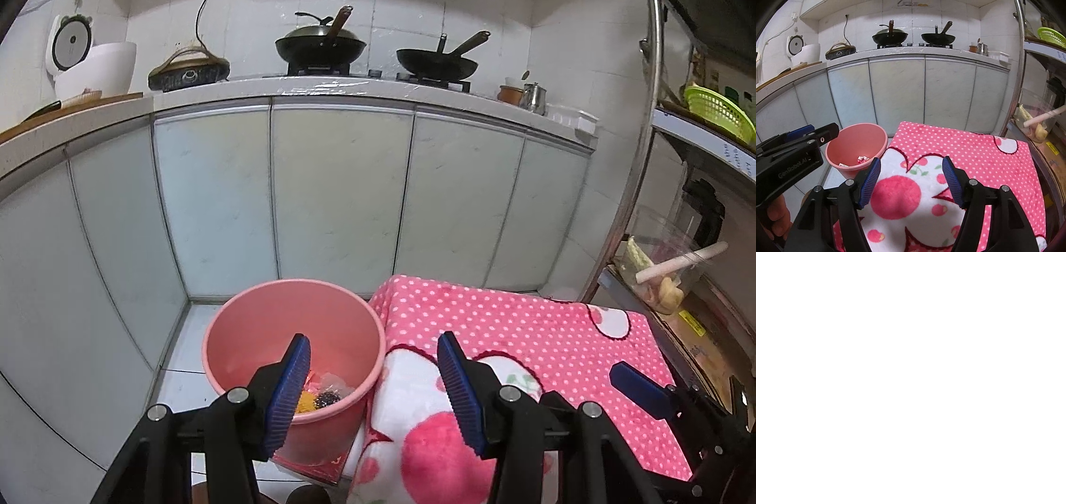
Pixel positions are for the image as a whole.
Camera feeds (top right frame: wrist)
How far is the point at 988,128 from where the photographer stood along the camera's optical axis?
3.431ft

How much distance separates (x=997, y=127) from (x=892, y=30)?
1.288 metres

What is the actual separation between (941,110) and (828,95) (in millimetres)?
940

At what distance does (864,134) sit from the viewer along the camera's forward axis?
45.7 centimetres

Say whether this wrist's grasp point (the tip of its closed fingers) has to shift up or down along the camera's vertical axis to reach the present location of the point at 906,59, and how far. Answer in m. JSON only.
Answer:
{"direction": "up", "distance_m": 0.491}

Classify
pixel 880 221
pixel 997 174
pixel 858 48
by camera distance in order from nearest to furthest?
pixel 880 221, pixel 997 174, pixel 858 48

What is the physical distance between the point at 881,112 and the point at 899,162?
27.78 inches

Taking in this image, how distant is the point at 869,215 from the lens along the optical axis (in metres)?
0.178

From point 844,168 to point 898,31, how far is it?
101.9 cm

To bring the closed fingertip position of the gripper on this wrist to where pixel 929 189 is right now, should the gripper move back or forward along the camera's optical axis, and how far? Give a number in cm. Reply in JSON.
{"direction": "forward", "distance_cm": 10.6}

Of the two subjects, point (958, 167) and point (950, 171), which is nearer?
point (950, 171)

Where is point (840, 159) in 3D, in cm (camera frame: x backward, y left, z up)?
(-38.1, 26.8, -12.1)

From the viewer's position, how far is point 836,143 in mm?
380

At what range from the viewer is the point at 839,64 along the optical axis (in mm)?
679

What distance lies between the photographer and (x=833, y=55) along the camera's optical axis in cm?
65.9

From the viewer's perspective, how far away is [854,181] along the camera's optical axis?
0.074m

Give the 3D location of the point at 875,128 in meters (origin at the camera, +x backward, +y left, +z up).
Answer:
(-0.433, 0.135, -0.005)

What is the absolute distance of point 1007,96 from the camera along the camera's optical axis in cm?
80.5

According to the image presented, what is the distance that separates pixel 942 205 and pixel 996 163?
20.3cm

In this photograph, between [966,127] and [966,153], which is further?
[966,127]

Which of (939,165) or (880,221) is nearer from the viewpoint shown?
(880,221)

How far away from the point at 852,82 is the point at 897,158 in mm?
757

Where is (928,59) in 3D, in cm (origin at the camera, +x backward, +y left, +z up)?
(-70.8, -11.7, 46.1)

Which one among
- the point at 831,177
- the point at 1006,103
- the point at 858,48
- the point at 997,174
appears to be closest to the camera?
the point at 997,174

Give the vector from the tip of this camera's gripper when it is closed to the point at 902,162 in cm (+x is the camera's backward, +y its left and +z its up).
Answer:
(-16.7, 2.5, -5.4)

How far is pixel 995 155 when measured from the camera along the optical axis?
298 mm

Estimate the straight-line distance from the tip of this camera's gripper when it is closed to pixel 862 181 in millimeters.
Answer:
63
